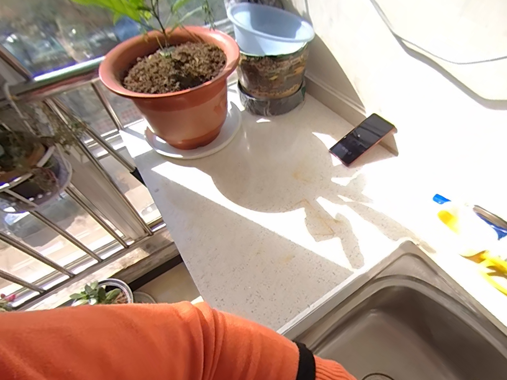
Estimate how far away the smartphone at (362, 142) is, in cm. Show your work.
Opposite edges: (337, 158), (387, 120)
Actual span across the line of sight ~ 16.8 cm
Span in pixels = sqrt((387 - 337)**2 + (158 - 120)**2) = 63 px
Focal length ~ 260 px
Distance = focal length * actual span / span in pixels = 260 * 16.8 / 63 = 69.3 cm
